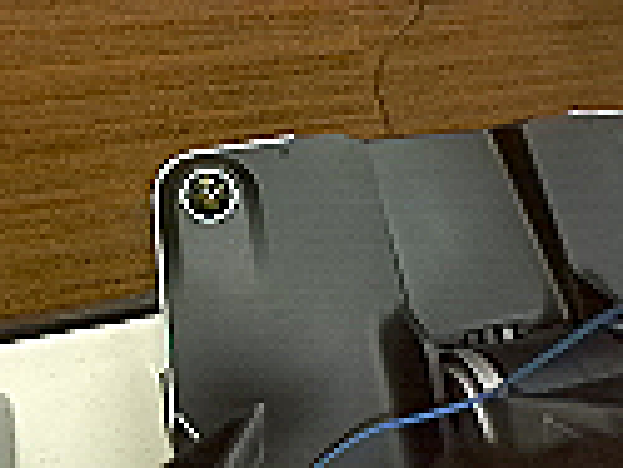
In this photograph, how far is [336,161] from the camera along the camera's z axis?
48.3 centimetres

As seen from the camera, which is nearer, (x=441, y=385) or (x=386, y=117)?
(x=441, y=385)

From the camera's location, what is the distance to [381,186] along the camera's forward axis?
51.0 centimetres

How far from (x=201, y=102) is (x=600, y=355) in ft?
2.14

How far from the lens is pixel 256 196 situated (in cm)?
46.4

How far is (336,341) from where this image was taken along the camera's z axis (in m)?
0.43

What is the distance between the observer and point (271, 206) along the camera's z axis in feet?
1.52

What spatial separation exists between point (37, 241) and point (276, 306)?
0.45m

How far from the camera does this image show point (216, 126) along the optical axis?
74.7 cm

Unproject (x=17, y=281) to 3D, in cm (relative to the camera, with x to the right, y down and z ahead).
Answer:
(-42.8, 6.9, 66.9)

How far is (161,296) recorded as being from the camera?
0.42m

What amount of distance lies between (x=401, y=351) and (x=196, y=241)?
0.22 m

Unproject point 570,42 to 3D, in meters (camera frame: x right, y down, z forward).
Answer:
(0.522, -0.387, 0.896)

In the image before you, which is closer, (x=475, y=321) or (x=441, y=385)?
(x=441, y=385)

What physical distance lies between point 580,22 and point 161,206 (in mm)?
923

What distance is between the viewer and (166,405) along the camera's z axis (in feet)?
1.31

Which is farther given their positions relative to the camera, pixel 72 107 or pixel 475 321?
pixel 72 107
